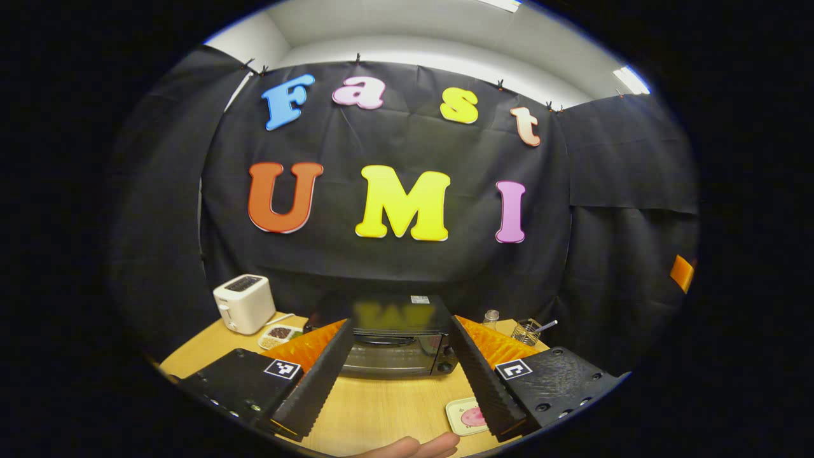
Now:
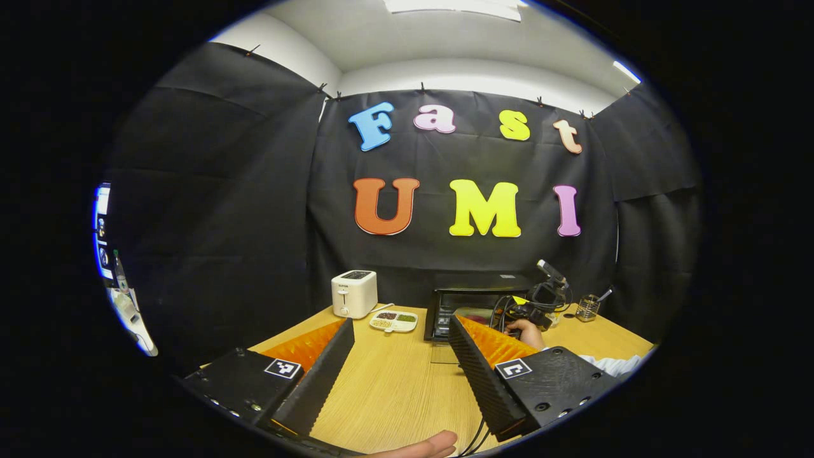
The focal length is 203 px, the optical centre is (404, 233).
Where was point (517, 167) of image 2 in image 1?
[453, 154]
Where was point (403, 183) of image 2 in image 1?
[304, 169]
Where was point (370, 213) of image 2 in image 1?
[264, 205]
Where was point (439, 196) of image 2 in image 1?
[346, 186]
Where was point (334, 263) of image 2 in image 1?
[231, 264]
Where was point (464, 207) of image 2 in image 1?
[377, 200]
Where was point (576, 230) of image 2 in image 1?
[519, 236]
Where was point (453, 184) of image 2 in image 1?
[365, 171]
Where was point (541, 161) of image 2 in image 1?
[486, 150]
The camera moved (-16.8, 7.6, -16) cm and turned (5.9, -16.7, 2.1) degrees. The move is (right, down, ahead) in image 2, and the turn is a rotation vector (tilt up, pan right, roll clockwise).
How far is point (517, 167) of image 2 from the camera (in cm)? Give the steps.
In image 1: (453, 154)
Lens distortion: too large to triangulate
Depth by eye ≈ 84.6 cm
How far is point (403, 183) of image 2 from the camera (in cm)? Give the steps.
In image 1: (304, 169)
Lens distortion: too large to triangulate
Depth by eye ≈ 90.6 cm
